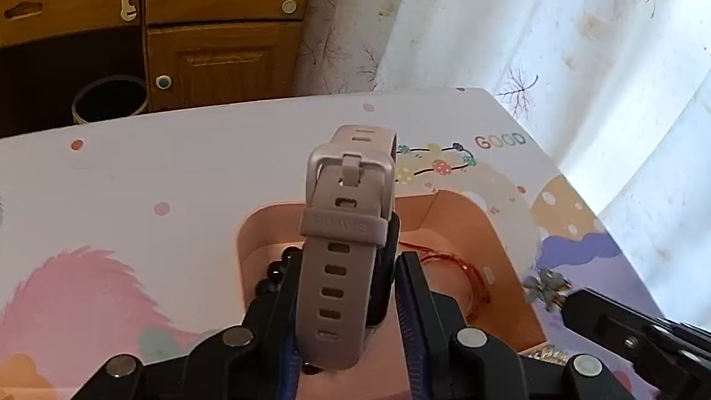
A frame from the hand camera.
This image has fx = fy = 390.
From the middle of the image, which direction, right or left, should a sideways sweep go so that it reaches the border having never met the wooden dresser?
1) right
2) left
=> 1) right
Looking at this photo directly, which side of the picture is the wooden dresser on, right or left?
1) right
2) left
=> 2) left
